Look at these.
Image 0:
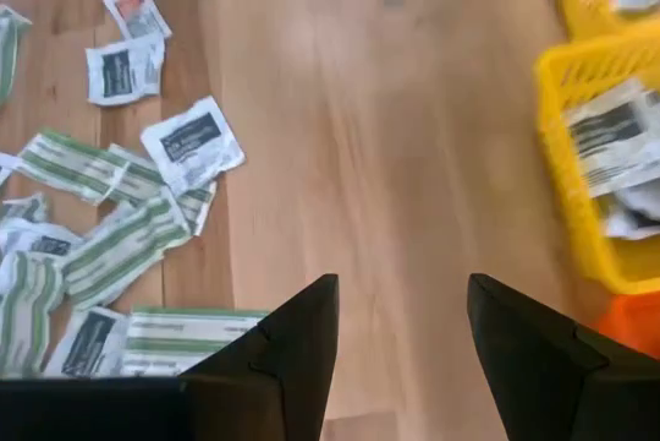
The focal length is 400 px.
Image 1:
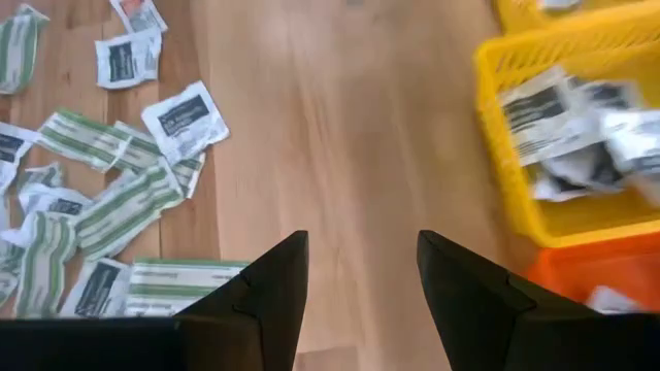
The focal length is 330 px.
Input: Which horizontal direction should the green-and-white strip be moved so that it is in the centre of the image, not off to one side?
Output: Right
